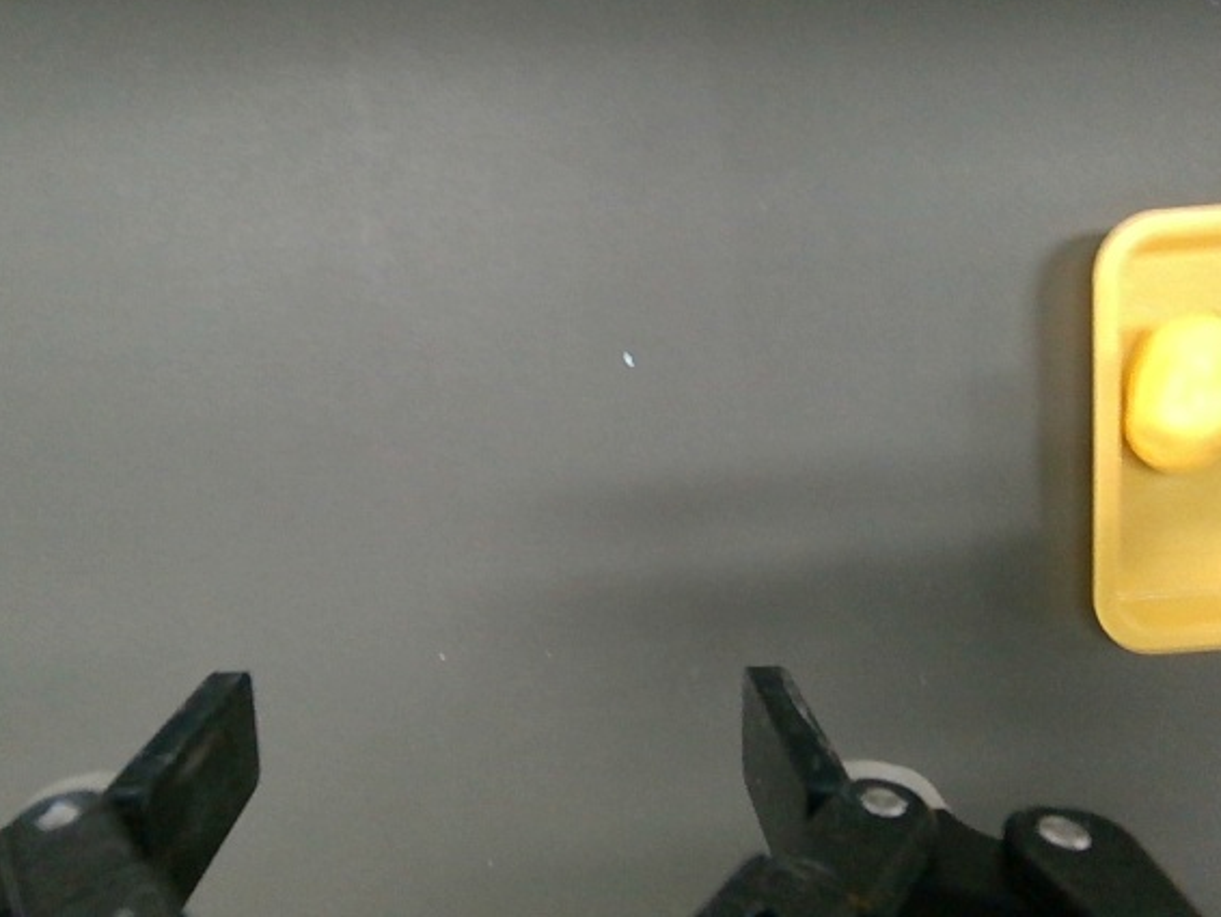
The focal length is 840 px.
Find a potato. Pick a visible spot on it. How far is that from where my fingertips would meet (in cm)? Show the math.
Where the fingertips would meet: pixel (502, 724), depth: about 16.4 cm
Potato: pixel (1178, 391), depth: about 46.8 cm
Forward = object depth - fingertip depth = 46.8 - 16.4 = 30.4 cm
Right of the fingertips: about 36.3 cm
Down from the fingertips: about -7.2 cm
Straight-line distance = sqrt(forward^2 + right^2 + down^2) = sqrt(30.4^2 + 36.3^2 + (-7.2)^2) = 47.9 cm
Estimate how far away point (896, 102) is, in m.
0.49
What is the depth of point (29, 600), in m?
0.52
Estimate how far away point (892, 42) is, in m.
0.49
